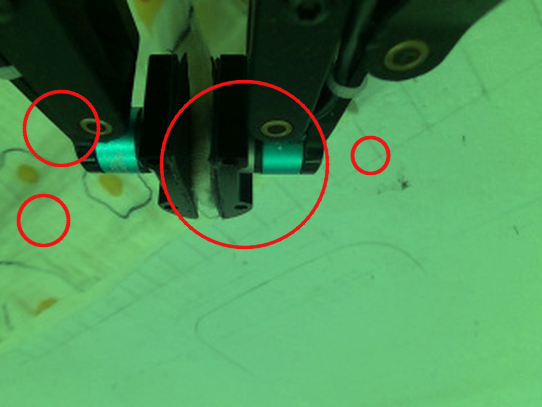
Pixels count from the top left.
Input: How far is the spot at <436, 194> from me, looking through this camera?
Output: Depth: 0.158 m.
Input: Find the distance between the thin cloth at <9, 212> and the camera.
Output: Estimated at 0.176 m.
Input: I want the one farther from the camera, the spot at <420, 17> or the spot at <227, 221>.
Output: The spot at <227, 221>, I'd say.
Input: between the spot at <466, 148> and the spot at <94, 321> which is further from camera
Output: Looks like the spot at <94, 321>.
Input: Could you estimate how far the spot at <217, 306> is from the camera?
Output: 0.218 m from the camera.
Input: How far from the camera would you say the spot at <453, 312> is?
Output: Maybe 0.209 m.
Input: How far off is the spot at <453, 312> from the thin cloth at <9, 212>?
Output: About 0.241 m.
